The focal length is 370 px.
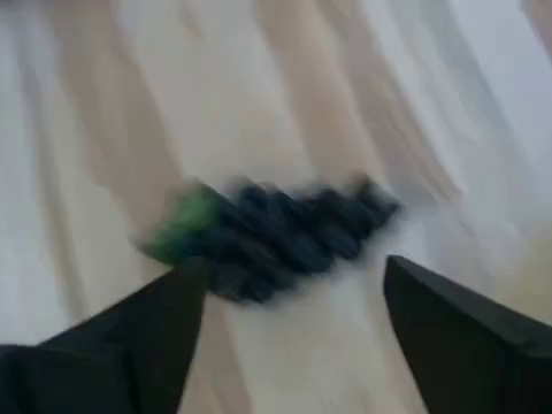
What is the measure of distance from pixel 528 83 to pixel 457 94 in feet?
0.154

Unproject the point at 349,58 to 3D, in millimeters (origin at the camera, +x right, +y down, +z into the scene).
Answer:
(52, -106, 269)

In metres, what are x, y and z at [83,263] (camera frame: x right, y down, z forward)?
(-0.135, 0.040, 0.254)

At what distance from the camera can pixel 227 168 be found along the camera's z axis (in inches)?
10.21

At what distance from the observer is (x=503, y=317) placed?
0.070 metres

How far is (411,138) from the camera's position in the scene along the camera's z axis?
0.839 feet

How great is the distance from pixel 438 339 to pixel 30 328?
10.63 inches

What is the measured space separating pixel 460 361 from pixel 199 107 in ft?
0.783

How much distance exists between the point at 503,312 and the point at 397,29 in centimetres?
25.1

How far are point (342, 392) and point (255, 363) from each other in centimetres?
5.6

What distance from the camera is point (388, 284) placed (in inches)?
4.11

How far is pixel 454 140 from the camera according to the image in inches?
9.99

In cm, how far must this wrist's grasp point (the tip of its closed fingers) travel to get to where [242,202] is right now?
12.7

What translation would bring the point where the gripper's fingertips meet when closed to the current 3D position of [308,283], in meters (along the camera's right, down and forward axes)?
(0.016, 0.030, 0.133)

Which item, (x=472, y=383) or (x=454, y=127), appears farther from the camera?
(x=454, y=127)

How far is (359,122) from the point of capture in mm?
260

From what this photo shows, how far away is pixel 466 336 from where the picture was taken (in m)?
0.071

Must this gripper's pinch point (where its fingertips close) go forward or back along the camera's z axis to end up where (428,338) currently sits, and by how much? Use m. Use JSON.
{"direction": "back", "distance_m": 0.026}

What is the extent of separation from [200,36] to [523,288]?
27.8cm

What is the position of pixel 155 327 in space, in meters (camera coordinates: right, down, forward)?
(-0.022, 0.022, 0.068)

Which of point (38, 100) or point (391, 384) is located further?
point (38, 100)

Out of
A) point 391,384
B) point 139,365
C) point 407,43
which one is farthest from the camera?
point 407,43

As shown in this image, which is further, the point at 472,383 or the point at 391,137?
the point at 391,137

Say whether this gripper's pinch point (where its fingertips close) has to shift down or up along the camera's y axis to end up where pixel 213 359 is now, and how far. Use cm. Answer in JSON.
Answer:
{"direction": "down", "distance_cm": 7.9}

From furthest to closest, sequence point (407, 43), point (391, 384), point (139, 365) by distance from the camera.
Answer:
point (407, 43) → point (391, 384) → point (139, 365)

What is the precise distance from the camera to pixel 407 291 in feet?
0.302

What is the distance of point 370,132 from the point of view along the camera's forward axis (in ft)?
0.846
